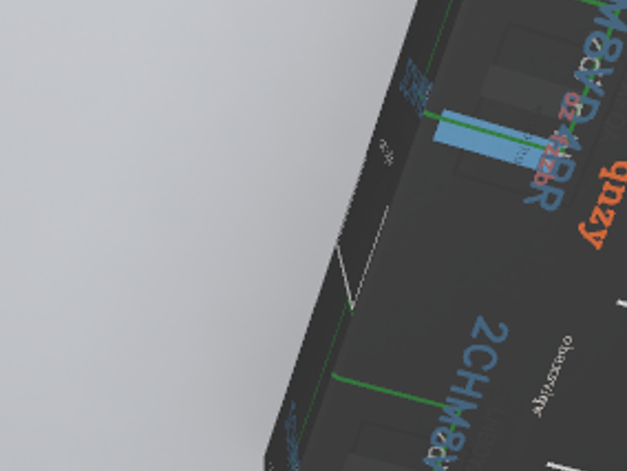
### Camera distance of pixel (x=71, y=60)? Answer in cm.
14.8 cm

### How far is pixel (x=327, y=127) away from pixel (x=614, y=102)? Answer in cm.
4.5 cm

### How far back from pixel (x=614, y=102) is pixel (x=327, y=127) along the optical axis? Answer in cm.
2.8 cm

### What's the camera's distance to the box at (x=621, y=217)? Answer in cm.
13.0 cm

